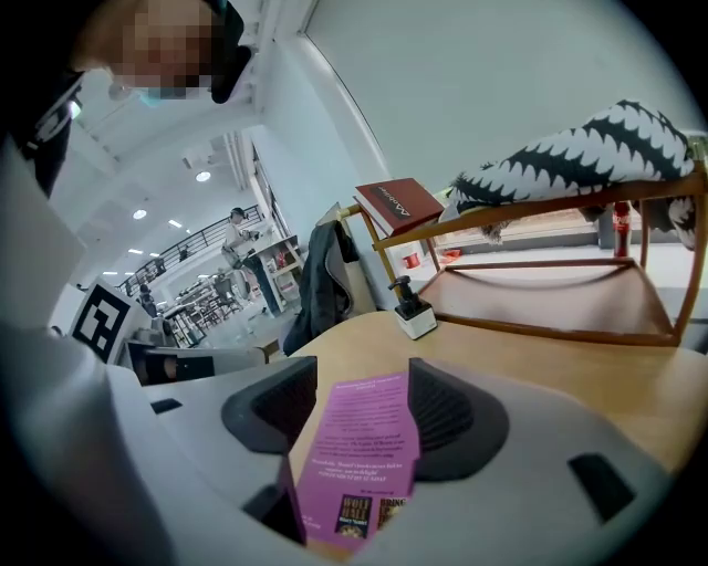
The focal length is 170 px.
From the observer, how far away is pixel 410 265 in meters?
0.89

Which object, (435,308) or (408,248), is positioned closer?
(435,308)

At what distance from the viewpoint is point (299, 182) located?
154.2cm

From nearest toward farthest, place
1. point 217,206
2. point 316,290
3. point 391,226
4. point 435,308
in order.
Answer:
point 391,226, point 435,308, point 316,290, point 217,206

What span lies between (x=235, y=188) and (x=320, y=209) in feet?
21.70

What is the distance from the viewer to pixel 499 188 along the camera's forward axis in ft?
0.52

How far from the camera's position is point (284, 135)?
1.27 metres

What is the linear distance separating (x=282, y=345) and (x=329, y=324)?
0.27m

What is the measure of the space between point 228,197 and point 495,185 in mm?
7802

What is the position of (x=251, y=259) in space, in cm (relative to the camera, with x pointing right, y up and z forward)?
(-129.1, 23.2, 180.3)

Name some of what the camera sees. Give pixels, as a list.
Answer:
- wooden-framed seat (531, 276)
- book (360, 442)

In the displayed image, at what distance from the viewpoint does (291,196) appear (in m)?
1.95

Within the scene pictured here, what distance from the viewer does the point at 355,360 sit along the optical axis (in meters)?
0.37

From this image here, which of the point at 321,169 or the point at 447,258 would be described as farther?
the point at 321,169

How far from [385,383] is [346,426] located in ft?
0.29

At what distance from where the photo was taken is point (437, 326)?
35.8cm

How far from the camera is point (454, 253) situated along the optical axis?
2.844ft

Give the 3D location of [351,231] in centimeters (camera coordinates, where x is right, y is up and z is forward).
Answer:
(-5.7, 33.9, 118.1)
